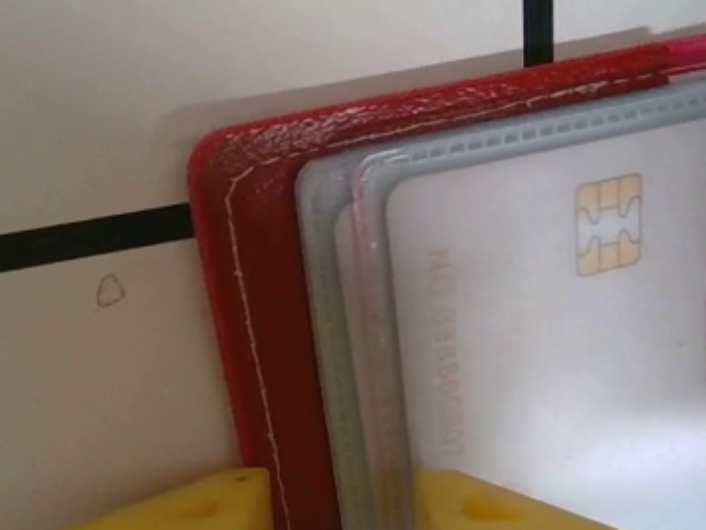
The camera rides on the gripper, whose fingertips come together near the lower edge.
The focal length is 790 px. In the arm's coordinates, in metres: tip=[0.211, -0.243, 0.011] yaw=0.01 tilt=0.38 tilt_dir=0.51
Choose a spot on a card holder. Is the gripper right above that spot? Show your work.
Card holder: at (260, 336)
Going straight down, the gripper lands at: (341, 505)
Offset right in the image ≈ -0.009 m
Offset up in the image ≈ 0.022 m
Image right, in the arm's axes = (cos(yaw), sin(yaw)) = (cos(0.01), sin(0.01)) = (1.000, 0.010)
Image up, in the arm's axes = (-sin(yaw), cos(yaw)) = (-0.010, 1.000)
Move = offset right × image right + offset up × image up = -0.009 × (1.000, 0.010) + 0.022 × (-0.010, 1.000) = (-0.009, 0.022) m
Goal = tip + move = (0.211, -0.243) + (-0.009, 0.022) = (0.202, -0.221) m
Distance to move = √((-0.009)² + 0.022²) = 0.024 m
Lined up (within 0.02 m)? 0.024 ≥ 0.02, so no
